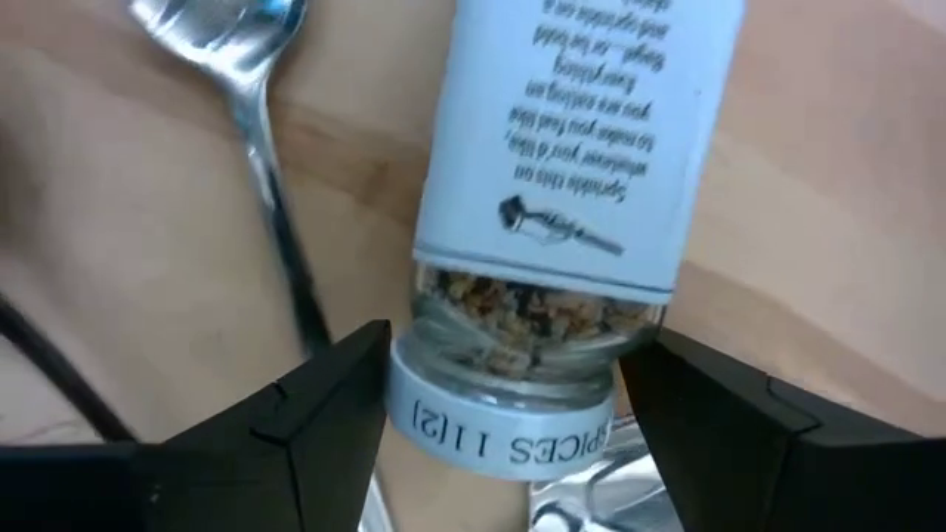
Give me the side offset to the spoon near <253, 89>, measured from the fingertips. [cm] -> left: 5.6cm
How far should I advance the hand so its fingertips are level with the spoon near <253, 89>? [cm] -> 1.1cm
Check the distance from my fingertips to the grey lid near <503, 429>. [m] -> 0.032m
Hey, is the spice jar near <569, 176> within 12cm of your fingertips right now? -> yes
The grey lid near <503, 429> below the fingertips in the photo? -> yes
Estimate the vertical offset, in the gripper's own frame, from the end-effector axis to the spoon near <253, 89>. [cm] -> up: 5.5cm
